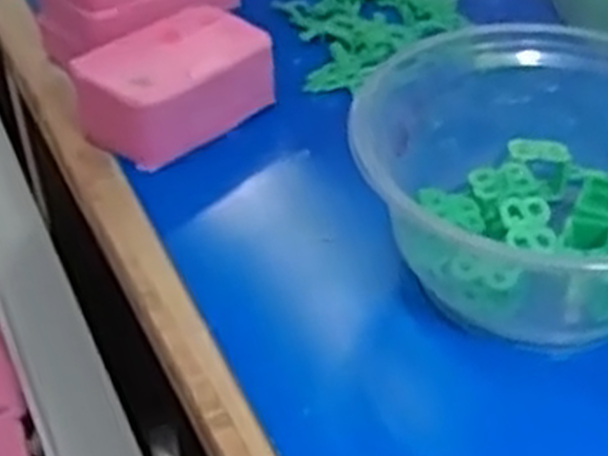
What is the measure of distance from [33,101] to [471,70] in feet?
0.615

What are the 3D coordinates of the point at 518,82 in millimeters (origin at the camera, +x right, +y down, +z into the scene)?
(81, -55, 420)

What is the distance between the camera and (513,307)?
1.237 ft

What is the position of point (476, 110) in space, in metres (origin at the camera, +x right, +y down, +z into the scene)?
(0.065, -0.045, 0.423)

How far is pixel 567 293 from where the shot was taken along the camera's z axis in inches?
14.38

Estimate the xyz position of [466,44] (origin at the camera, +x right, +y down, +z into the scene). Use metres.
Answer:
(0.059, -0.067, 0.408)

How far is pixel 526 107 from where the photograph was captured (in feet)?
1.393

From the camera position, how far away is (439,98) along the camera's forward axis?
41.7 centimetres

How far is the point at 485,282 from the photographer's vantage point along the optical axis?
0.365m

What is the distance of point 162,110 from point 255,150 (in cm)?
4.7

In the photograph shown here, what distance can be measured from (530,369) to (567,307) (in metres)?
0.026

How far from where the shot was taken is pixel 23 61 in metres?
0.523

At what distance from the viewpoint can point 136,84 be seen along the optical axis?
44.1 centimetres

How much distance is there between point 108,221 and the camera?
17.22 inches

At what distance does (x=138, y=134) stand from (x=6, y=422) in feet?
0.692

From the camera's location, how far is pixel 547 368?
373 millimetres
